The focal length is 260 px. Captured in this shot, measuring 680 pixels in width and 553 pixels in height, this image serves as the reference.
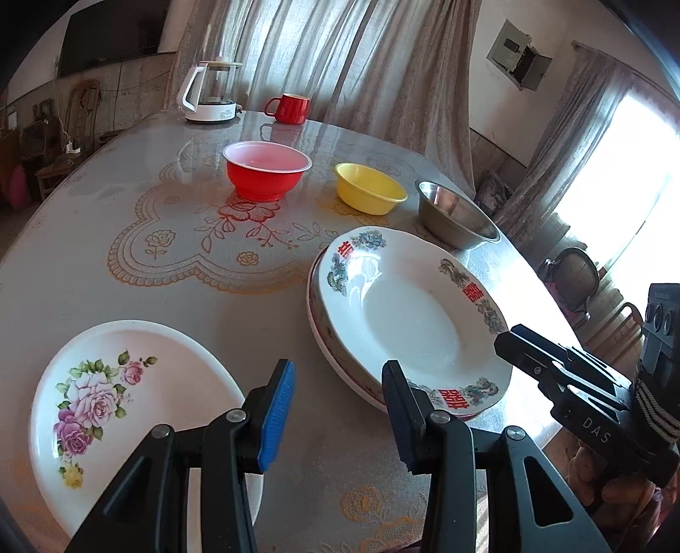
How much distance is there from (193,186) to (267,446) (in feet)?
1.082

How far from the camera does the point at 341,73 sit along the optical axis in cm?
128.1

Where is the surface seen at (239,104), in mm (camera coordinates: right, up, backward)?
(-661, 1305, -1318)

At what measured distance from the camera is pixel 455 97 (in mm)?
1366

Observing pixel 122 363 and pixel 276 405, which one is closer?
pixel 276 405

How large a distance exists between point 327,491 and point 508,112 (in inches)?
120.11

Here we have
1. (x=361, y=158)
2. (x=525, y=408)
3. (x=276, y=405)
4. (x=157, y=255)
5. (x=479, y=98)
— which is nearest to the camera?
(x=276, y=405)

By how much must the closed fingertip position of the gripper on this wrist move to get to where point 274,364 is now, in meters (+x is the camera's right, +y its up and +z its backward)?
(-0.044, -0.012, -0.045)

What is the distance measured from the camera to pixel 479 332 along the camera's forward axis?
233 mm

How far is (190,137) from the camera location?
39.5 centimetres

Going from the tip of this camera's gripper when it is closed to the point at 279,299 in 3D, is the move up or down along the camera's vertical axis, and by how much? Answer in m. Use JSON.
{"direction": "up", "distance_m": 0.033}

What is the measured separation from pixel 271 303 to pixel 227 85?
1837mm

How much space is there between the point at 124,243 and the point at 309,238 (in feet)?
0.661

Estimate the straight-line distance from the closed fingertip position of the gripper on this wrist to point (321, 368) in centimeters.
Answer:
5.9

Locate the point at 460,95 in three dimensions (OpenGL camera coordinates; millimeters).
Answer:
(908, 1486, -1340)

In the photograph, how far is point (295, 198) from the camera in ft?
1.084

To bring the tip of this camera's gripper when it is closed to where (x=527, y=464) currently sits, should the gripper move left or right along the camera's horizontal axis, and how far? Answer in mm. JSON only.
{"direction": "right", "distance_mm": 52}

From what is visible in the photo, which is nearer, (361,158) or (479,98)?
(361,158)

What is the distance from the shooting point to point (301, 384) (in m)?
0.173

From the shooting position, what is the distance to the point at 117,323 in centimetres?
11.8

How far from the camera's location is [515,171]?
6.855 feet

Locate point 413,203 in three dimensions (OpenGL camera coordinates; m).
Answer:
(0.145, 0.178, -0.461)

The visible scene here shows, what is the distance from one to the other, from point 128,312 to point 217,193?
19.6 centimetres

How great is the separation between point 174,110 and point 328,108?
128.8 cm

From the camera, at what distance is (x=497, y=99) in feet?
5.260

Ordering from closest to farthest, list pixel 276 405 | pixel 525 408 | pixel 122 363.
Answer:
pixel 276 405 → pixel 122 363 → pixel 525 408
